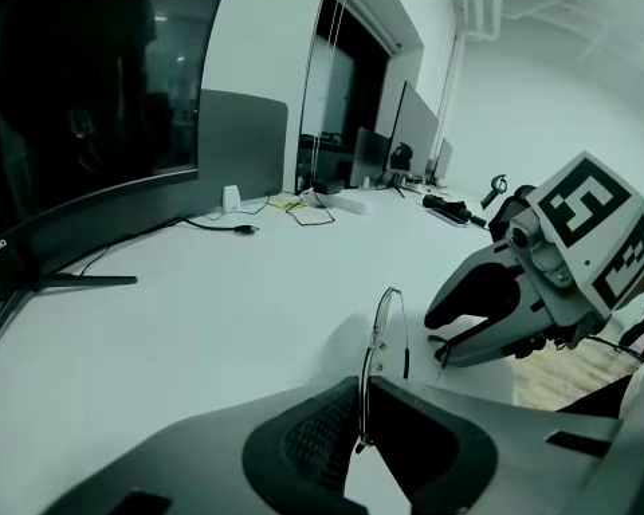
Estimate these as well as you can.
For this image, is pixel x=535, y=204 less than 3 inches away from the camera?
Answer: no
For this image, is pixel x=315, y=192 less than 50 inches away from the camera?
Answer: yes
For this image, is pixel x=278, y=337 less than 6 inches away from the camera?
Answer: no
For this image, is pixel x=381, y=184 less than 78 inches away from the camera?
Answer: yes
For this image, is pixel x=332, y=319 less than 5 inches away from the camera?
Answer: no
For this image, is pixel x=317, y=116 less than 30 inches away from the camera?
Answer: no
